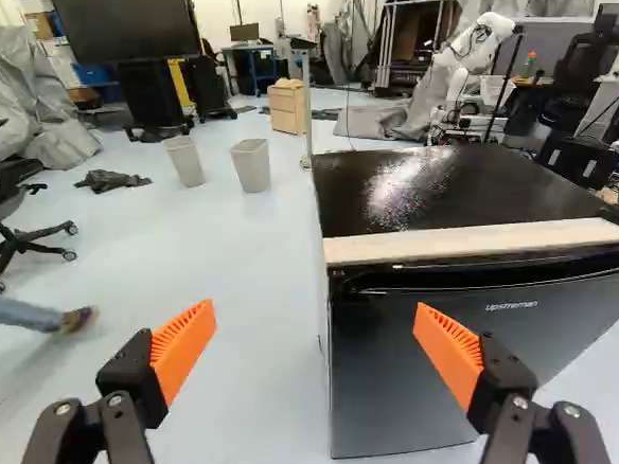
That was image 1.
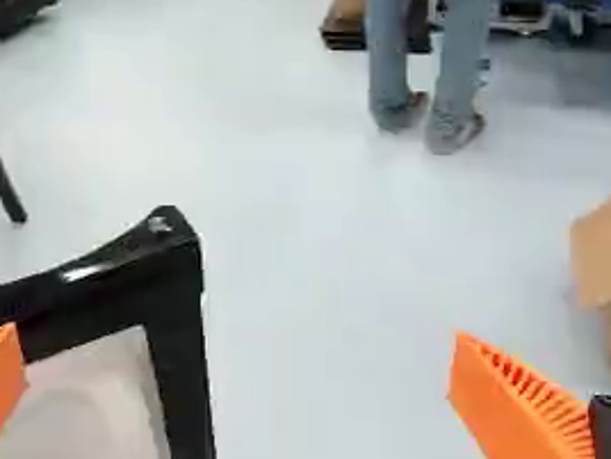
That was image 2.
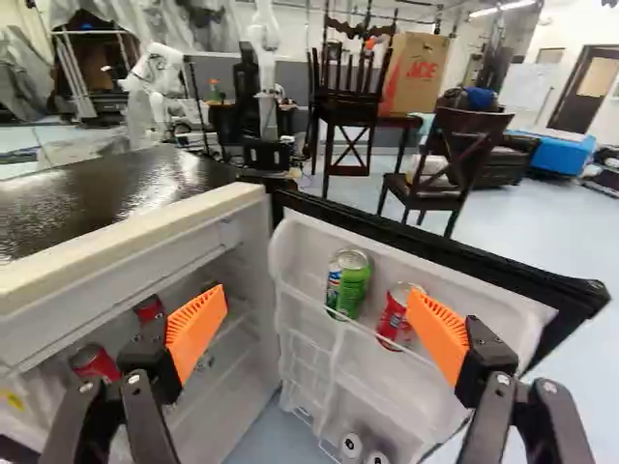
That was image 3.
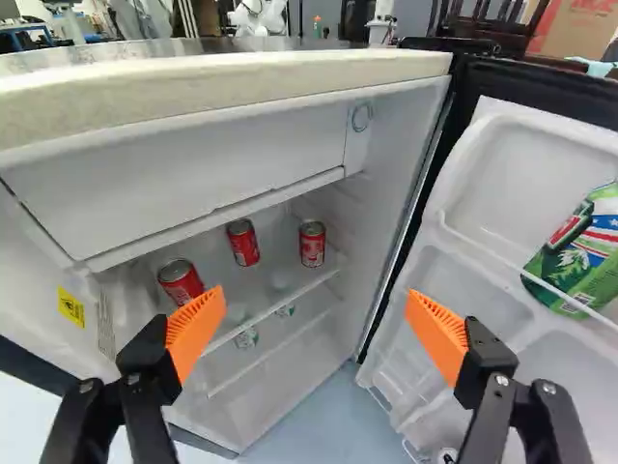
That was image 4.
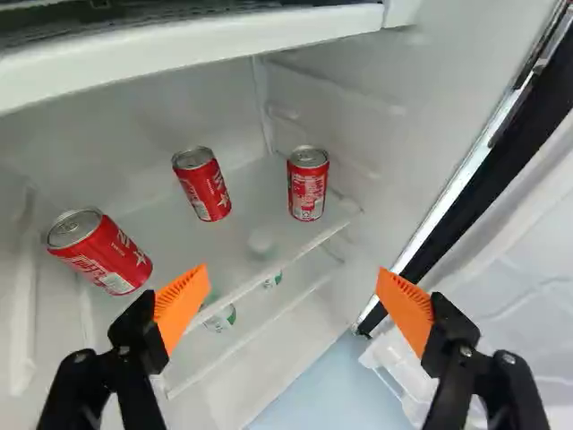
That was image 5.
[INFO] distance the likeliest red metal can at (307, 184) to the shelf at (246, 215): 12.9 centimeters
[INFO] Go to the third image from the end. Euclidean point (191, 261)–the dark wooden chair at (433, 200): 140.2 centimeters
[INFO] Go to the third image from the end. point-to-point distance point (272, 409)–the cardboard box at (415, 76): 270.7 centimeters
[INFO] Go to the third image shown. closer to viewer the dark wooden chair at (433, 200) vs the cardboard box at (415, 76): the dark wooden chair
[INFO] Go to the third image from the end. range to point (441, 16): 446.5 centimeters
